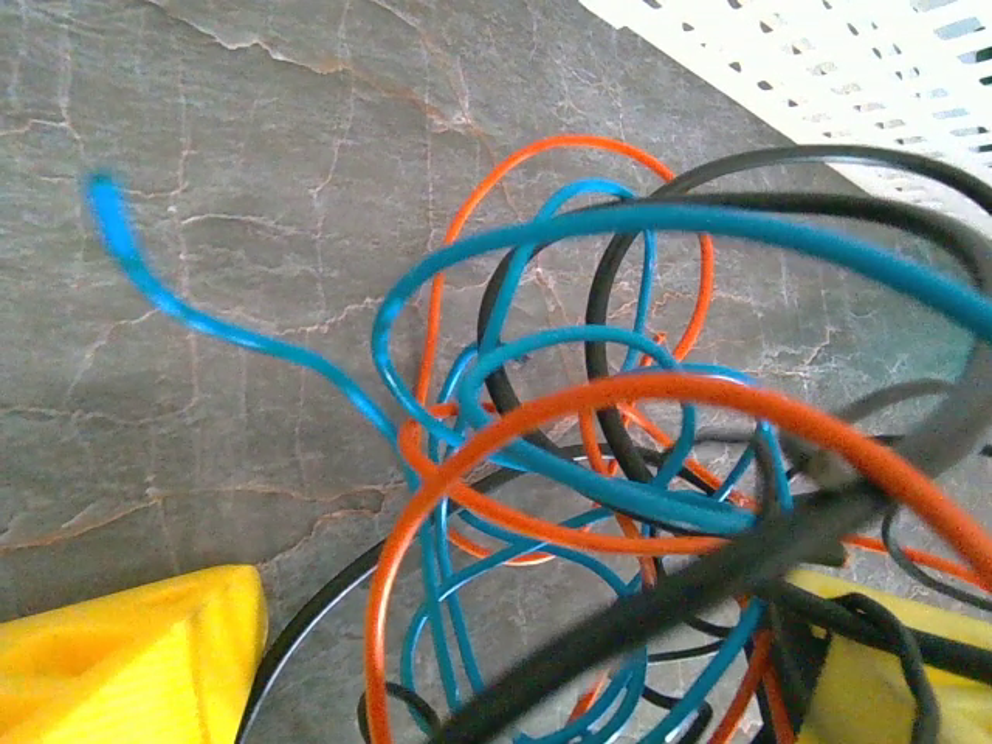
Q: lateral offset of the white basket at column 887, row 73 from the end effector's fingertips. 8.8 centimeters to the right
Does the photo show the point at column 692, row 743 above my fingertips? No
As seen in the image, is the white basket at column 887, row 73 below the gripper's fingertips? No
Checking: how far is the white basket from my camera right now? 13.7 centimeters
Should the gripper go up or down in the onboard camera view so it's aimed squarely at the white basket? Up
